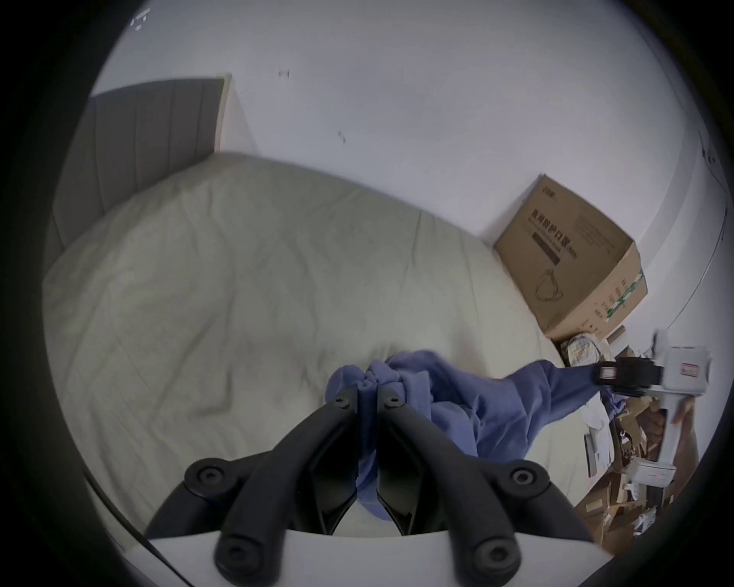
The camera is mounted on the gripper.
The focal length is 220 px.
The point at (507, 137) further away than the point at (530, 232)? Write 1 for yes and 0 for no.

0

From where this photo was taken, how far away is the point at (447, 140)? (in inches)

28.1 inches

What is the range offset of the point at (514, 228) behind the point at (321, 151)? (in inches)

5.0 inches

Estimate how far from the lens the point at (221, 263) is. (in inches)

12.9 inches

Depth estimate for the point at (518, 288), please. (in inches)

31.5 inches

